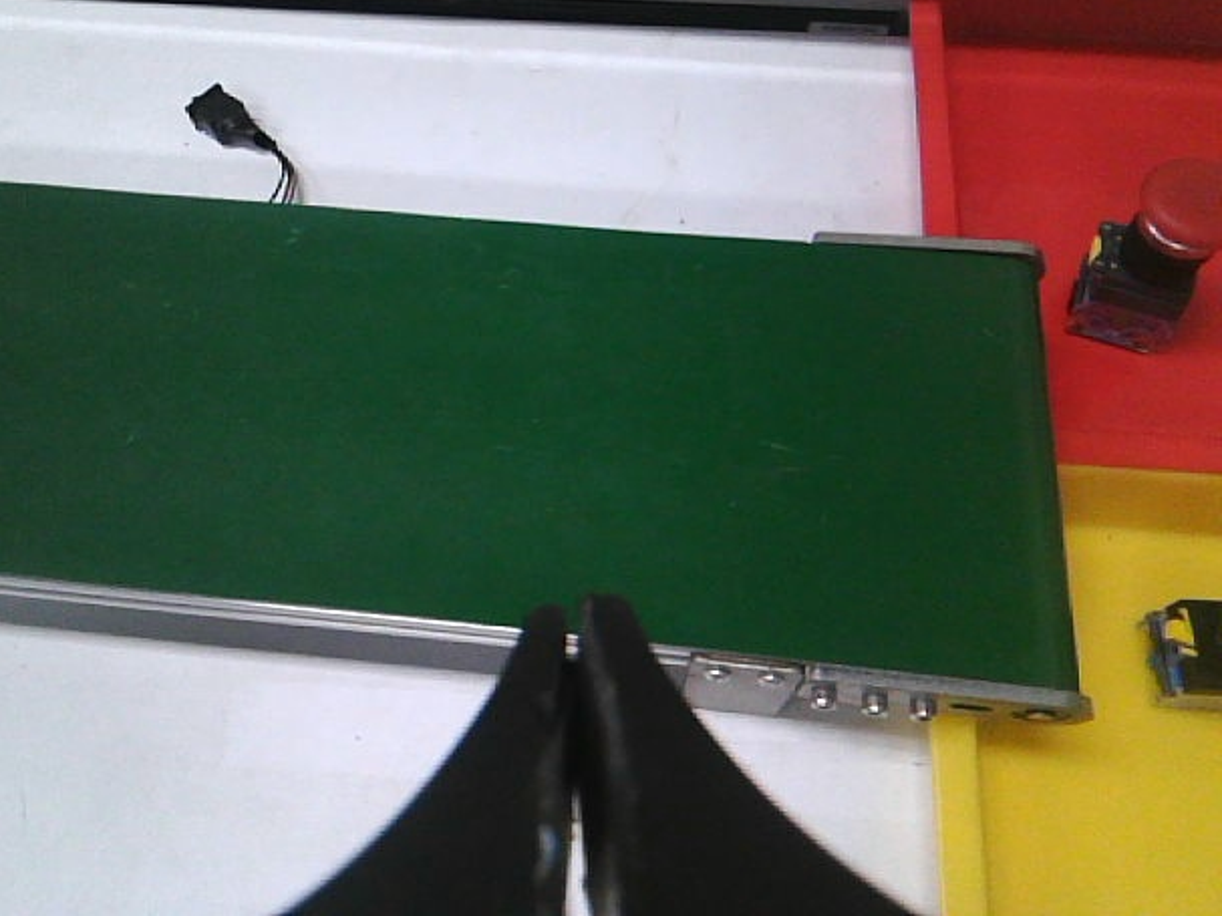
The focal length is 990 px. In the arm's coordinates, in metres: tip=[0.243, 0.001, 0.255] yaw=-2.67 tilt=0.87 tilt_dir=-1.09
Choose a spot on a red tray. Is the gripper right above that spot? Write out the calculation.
Red tray: at (1021, 149)
Spot straight below the gripper: (610, 843)
Error right in the picture ~ 0.194 m
Error up in the picture ~ 0.288 m
Picture right, in the arm's axes = (cos(yaw), sin(yaw)) = (cos(-2.67), sin(-2.67)) = (-0.891, -0.454)
Picture up, in the arm's axes = (-sin(yaw), cos(yaw)) = (0.454, -0.891)
Move = error right * picture right + error up * picture up = 0.194 * (-0.891, -0.454) + 0.288 * (0.454, -0.891) = (-0.042, -0.345) m
New position = tip + move = (0.243, 0.001) + (-0.042, -0.345) = (0.201, -0.344) m
Distance to move = sqrt((-0.042)**2 + (-0.345)**2) = 0.348 m
Lined up (within 0.02 m)? 0.348 >= 0.02, so no
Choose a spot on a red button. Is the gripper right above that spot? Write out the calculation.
Red button: at (1148, 252)
Spot straight below the gripper: (610, 843)
Error right in the picture ~ 0.200 m
Error up in the picture ~ 0.191 m
Picture right, in the arm's axes = (cos(yaw), sin(yaw)) = (cos(-2.67), sin(-2.67)) = (-0.891, -0.454)
Picture up, in the arm's axes = (-sin(yaw), cos(yaw)) = (0.454, -0.891)
Move = error right * picture right + error up * picture up = 0.200 * (-0.891, -0.454) + 0.191 * (0.454, -0.891) = (-0.091, -0.261) m
New position = tip + move = (0.243, 0.001) + (-0.091, -0.261) = (0.152, -0.260) m
Distance to move = sqrt((-0.091)**2 + (-0.261)**2) = 0.276 m
Lined up (within 0.02 m)? 0.276 >= 0.02, so no
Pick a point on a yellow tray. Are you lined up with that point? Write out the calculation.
Yellow tray: at (1080, 796)
Spot straight below the gripper: (610, 843)
Error right in the picture ~ 0.155 m
Error up in the picture ~ 0.018 m
Picture right, in the arm's axes = (cos(yaw), sin(yaw)) = (cos(-2.67), sin(-2.67)) = (-0.891, -0.454)
Picture up, in the arm's axes = (-sin(yaw), cos(yaw)) = (0.454, -0.891)
Move = error right * picture right + error up * picture up = 0.155 * (-0.891, -0.454) + 0.018 * (0.454, -0.891) = (-0.130, -0.086) m
New position = tip + move = (0.243, 0.001) + (-0.130, -0.086) = (0.113, -0.085) m
Distance to move = sqrt((-0.130)**2 + (-0.086)**2) = 0.156 m
Lined up (within 0.02 m)? 0.156 >= 0.02, so no
